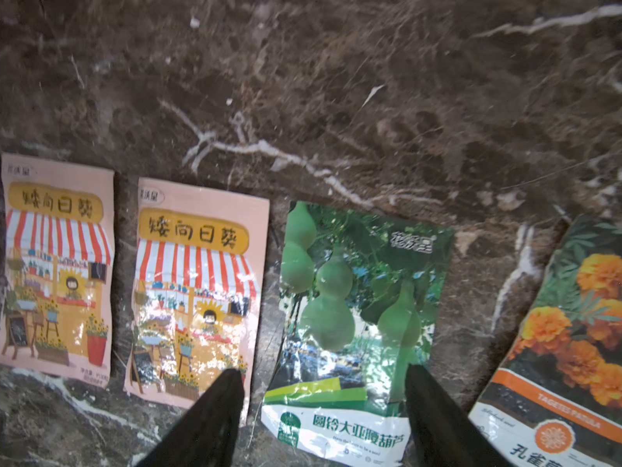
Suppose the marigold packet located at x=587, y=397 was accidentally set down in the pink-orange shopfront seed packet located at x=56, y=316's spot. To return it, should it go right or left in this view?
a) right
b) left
a
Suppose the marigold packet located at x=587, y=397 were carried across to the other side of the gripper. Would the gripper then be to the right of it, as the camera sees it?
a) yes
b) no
a
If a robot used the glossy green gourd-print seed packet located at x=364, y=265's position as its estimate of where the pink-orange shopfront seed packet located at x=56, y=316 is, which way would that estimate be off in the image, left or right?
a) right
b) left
a
